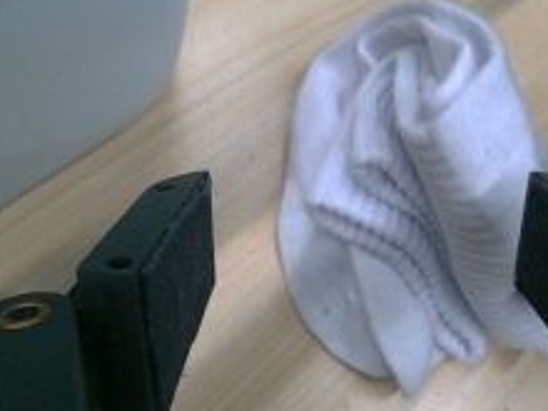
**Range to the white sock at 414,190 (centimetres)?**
12.9 cm.

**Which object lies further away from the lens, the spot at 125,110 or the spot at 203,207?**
The spot at 125,110.

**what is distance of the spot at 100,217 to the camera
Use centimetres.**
14.8 cm.

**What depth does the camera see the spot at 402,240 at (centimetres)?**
13.3 cm.

